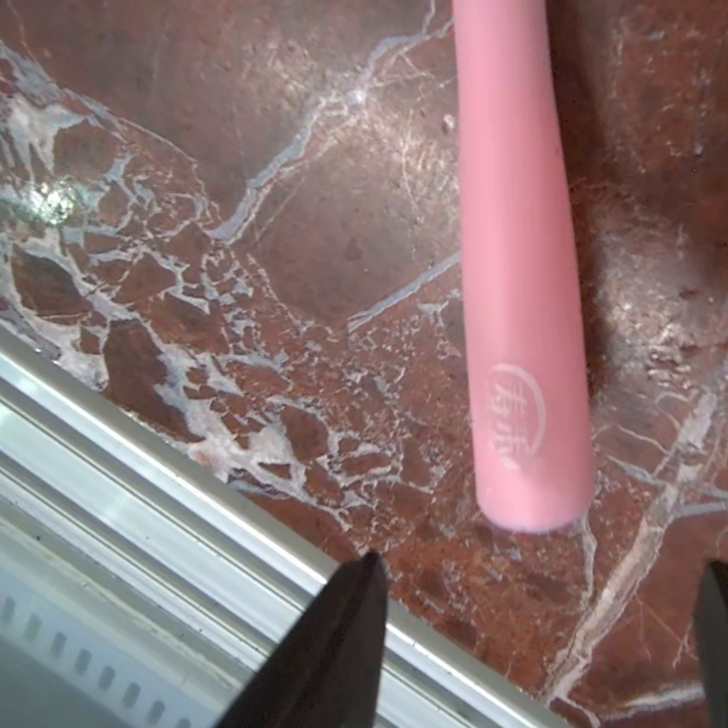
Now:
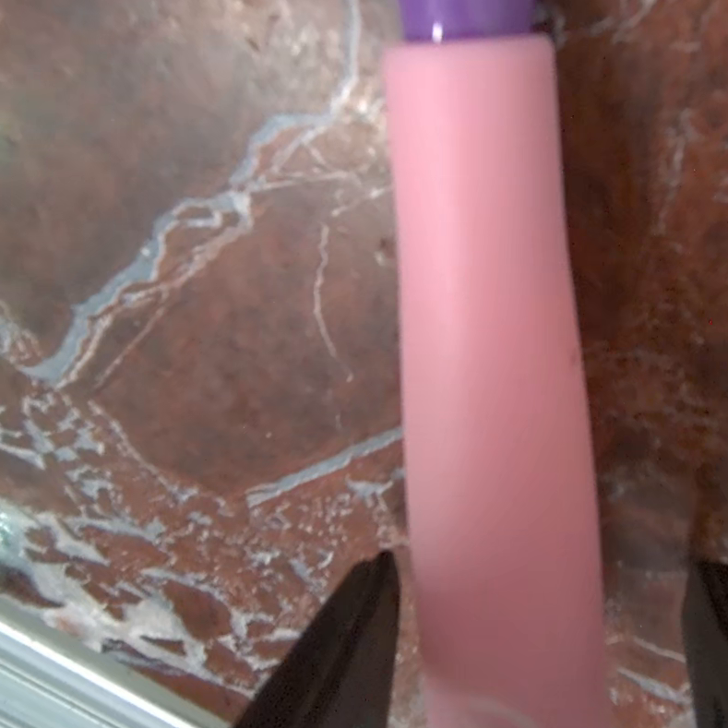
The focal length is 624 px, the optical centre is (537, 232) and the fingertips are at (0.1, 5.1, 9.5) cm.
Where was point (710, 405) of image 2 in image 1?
[654, 219]
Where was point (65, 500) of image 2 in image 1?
[219, 340]
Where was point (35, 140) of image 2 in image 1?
[239, 65]
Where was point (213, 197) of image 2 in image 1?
[344, 95]
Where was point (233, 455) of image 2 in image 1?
[342, 289]
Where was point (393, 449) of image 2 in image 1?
[449, 273]
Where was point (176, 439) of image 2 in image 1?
[303, 279]
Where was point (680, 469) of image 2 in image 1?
[638, 271]
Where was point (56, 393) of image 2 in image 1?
[226, 249]
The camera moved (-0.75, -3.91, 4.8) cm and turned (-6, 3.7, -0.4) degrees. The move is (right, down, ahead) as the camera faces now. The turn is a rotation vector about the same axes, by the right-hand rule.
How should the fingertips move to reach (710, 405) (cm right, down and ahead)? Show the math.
In image 1: (654, 219)
Lens distortion: small
Corrected for the turn = (654, 219) rotated by (6, -3.7, 0.4) degrees = (614, 154)
Disparity in y = 154 - 405 = -251 px
Pixels from centre = 154 - 232 = -78 px
Depth = (focal length * move down - pixels from centre * move ahead) / disparity = (624 * (-3.91) - (-78) * 4.8) / (-251) = (-2439.84 - (-374.4)) / (-251) = -2065.44 / (-251) = 8.2 cm
Right of the camera: about 2.3 cm
Down from the camera: about 2.1 cm
From the fingertips = (right, down, depth) - fingertips = (2.3, 2.1, 8.2) - (0.1, 5.1, 9.5) = (2.2, -3.0, -1.3) cm
Is that point where the fingertips would close? no
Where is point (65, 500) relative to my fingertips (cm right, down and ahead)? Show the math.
In image 1: (219, 340)
Lens distortion: small
Corrected for the turn = (219, 340) rotated by (6, -3.7, 0.4) degrees = (170, 274)
Disparity in y = 274 - 500 = -226 px
Pixels from centre = 274 - 232 = 42 px
Depth = (focal length * move down - pixels from centre * move ahead) / disparity = (624 * (-3.91) - 42 * 4.8) / (-226) = (-2439.84 - 201.6) / (-226) = -2641.44 / (-226) = 11.7 cm
Right of the camera: about -8.9 cm
Down from the camera: about 4.7 cm
From the fingertips = (right, down, depth) - fingertips = (-8.9, 4.7, 11.7) - (0.1, 5.1, 9.5) = (-9.0, -0.4, 2.2) cm
Is that point where the fingertips would close? no
